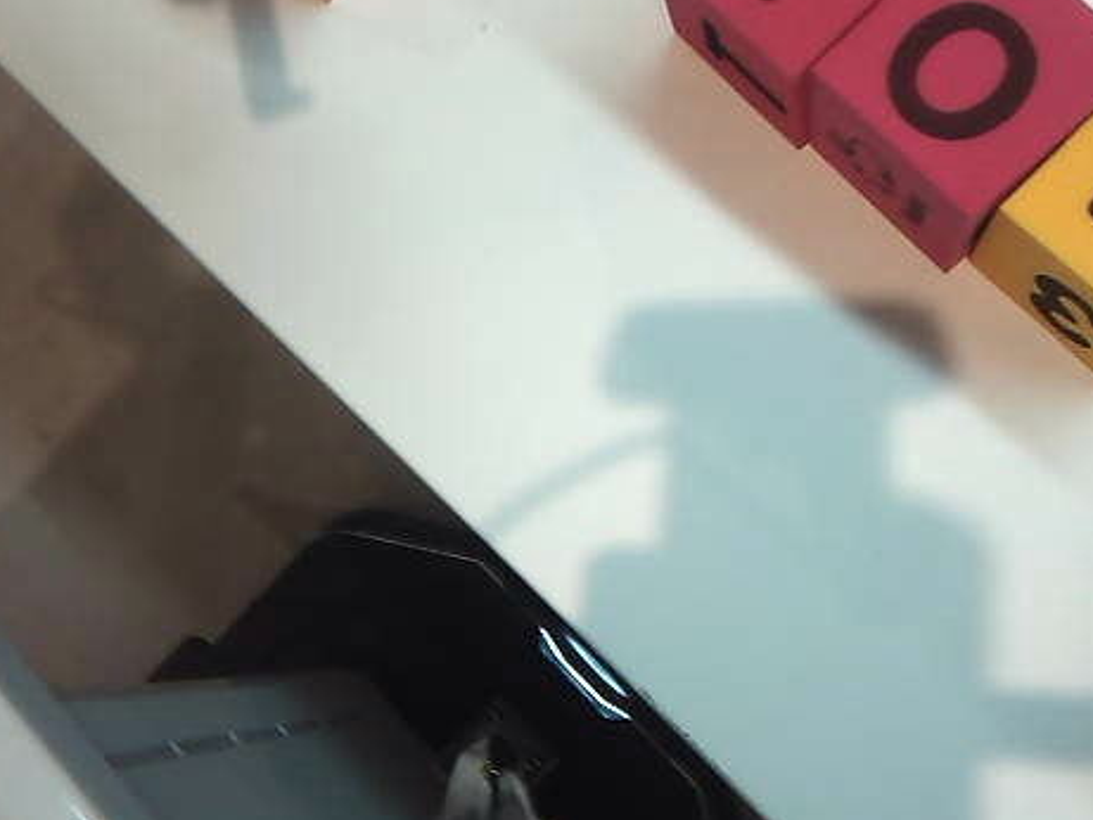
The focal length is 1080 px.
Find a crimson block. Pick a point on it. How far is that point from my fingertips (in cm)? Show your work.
Where the fingertips would meet: at (491, 814), depth ≈ 9.6 cm
Crimson block: at (982, 60), depth ≈ 23.5 cm
Forward = object depth - fingertip depth = 23.5 - 9.6 = 13.9 cm
Right of the fingertips ≈ 9.4 cm
Down from the fingertips ≈ -11.0 cm
Total distance = √(forward² + right² + down²) = √(13.9² + 9.4² + (-11.0)²) = 20.1 cm
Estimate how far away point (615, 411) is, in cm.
29.7
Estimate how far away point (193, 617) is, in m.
1.12
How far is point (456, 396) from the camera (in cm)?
30.7
